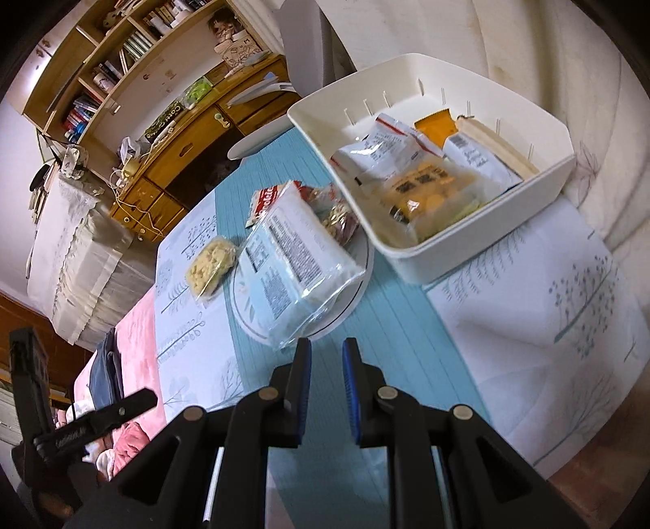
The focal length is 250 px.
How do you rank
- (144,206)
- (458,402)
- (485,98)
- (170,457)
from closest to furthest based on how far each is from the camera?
(170,457), (458,402), (485,98), (144,206)

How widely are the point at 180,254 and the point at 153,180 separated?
84.3 cm

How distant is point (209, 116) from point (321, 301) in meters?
1.053

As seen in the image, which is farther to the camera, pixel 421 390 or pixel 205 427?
pixel 421 390

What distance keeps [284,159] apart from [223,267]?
22.5 cm

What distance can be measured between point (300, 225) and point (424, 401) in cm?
20.2

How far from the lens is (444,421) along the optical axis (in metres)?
0.064

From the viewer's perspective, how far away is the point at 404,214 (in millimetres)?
193

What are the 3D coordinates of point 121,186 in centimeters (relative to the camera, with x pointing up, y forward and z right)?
(50.3, 91.6, -108.6)

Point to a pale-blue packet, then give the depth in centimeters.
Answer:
(300, 260), 23.1 centimeters

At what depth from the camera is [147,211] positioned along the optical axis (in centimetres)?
103.1

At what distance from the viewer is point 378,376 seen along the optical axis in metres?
0.087

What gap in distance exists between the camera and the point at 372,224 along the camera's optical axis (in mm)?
173

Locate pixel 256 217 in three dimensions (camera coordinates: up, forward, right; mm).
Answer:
(95, 354, -105)

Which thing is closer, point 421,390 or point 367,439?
point 367,439

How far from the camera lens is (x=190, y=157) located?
0.932 metres

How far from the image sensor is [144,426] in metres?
0.510

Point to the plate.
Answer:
[260,321]

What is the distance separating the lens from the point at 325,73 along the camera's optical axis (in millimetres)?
440
